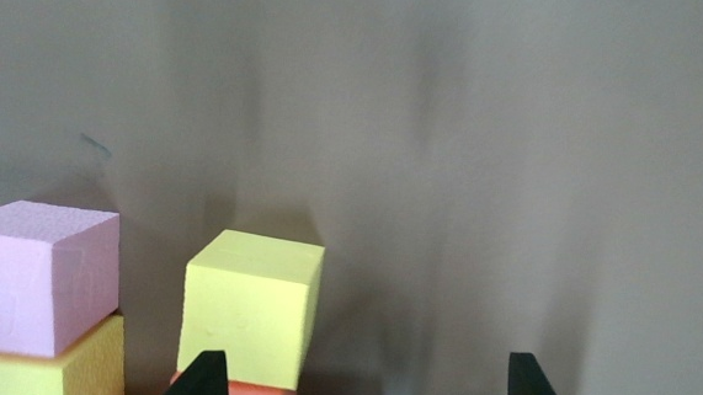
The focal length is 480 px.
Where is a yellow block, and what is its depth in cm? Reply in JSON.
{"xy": [250, 299], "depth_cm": 22.5}
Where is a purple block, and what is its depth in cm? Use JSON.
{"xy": [58, 250], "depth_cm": 23.6}
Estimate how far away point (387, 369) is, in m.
0.31
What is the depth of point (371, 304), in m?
0.30
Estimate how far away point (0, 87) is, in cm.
26.9
